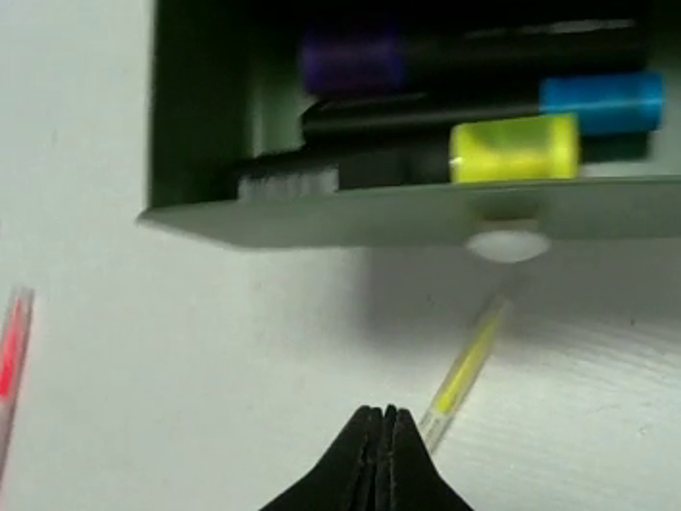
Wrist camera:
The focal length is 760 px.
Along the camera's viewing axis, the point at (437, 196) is 182 mm out.
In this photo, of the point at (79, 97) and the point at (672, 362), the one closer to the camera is the point at (672, 362).
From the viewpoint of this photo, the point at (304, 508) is 93 mm away.
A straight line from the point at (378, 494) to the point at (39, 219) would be 318 mm long.
